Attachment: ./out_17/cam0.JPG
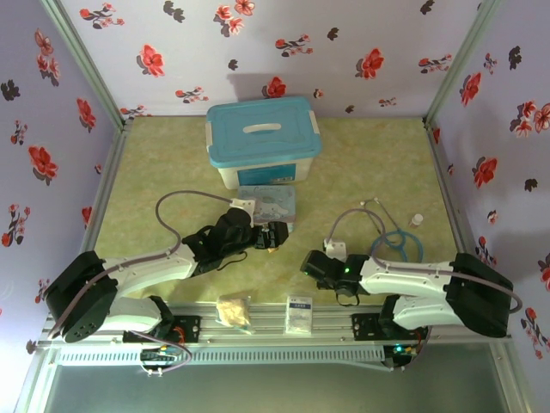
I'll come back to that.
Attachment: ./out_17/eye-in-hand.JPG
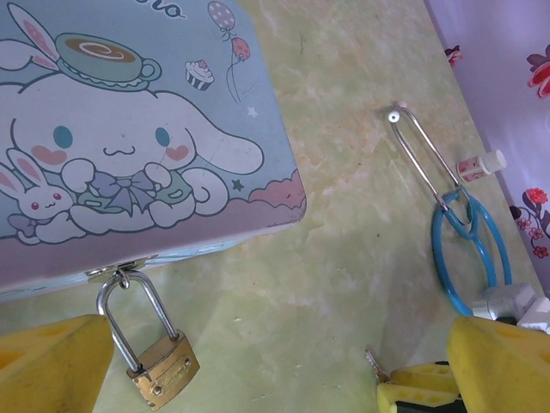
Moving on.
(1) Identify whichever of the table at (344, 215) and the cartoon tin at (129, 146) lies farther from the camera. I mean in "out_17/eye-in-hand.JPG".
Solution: table
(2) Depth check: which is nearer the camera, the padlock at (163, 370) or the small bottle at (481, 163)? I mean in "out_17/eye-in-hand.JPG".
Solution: padlock
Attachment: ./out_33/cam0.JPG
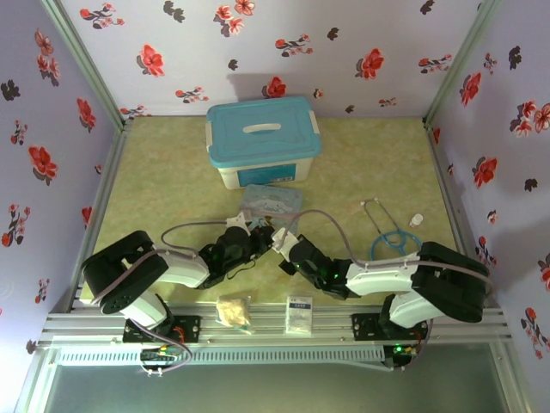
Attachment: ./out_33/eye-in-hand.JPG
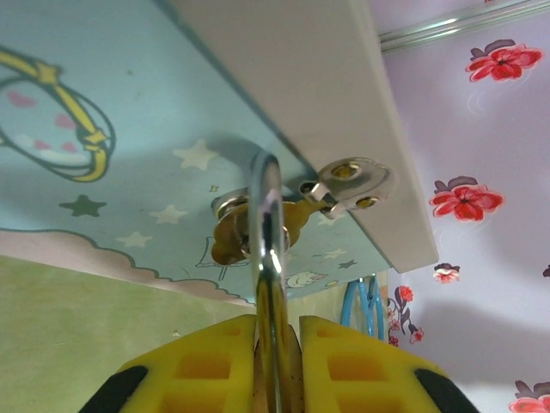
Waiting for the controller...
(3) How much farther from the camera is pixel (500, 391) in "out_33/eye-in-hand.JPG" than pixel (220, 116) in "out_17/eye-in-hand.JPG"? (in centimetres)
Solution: 39.8
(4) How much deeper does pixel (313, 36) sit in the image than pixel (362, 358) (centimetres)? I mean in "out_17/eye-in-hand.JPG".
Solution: 9.7
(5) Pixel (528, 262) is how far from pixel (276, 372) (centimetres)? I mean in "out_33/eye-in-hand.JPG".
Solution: 66.4
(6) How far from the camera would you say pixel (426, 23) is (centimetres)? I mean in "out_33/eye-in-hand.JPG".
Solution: 69.2
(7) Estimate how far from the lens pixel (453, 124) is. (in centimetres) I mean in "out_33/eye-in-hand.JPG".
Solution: 66.4
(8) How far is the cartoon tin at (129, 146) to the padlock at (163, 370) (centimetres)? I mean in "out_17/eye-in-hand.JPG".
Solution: 10.5
